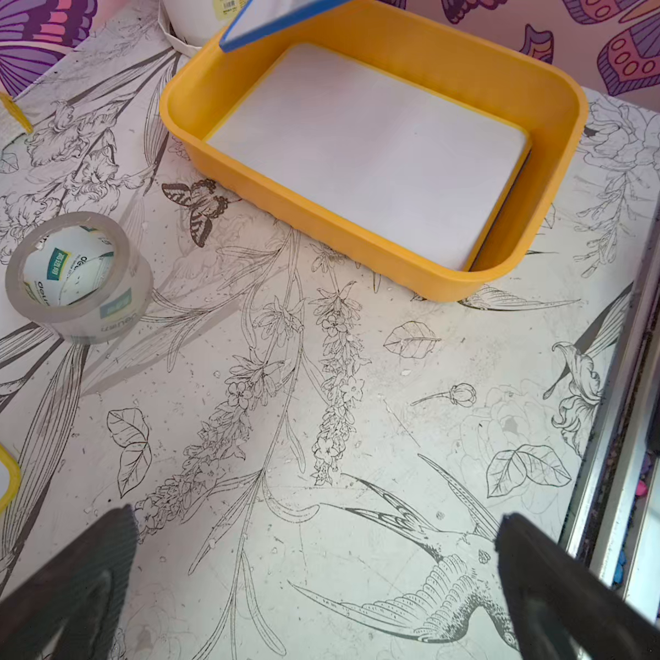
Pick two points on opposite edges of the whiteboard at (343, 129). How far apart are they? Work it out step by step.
Real span ≈ 29.2 cm
Endpoints: (255, 86), (498, 206)
Span in pixels = √((498 - 255)² + (206 - 86)²) = 271 px
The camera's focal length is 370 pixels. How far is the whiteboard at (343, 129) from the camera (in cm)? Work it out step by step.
Depth = focal length × real span / span in pixels = 370 × 29.2 / 271 = 39.9 cm
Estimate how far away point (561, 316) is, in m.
0.335
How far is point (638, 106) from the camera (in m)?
0.426
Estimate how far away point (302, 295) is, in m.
0.350
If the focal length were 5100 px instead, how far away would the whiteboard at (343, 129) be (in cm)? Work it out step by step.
Depth = focal length × real span / span in pixels = 5100 × 29.2 / 271 = 549.5 cm
